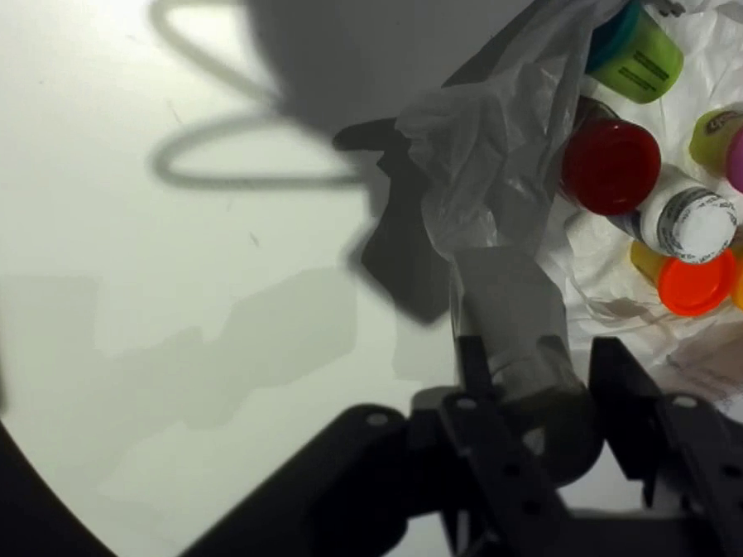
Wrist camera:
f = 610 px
Which 3D move takes the red-lidded jar near 611,166 to the green tub near 644,66, stated as camera left/right, up/down and forward/back distances? (in centimeters) Positive means right and up and forward.
+3.4, +6.7, +5.5

Is the red-lidded jar near 611,166 narrower than 9 cm or not? Answer yes or no.
yes

what move in the camera's directions, left/right, up/down and forward/back, gets the red-lidded jar near 611,166 to where the orange tub near 697,284 is? (in centimeters) Positive means right and up and forward.
+8.6, -5.3, +10.5

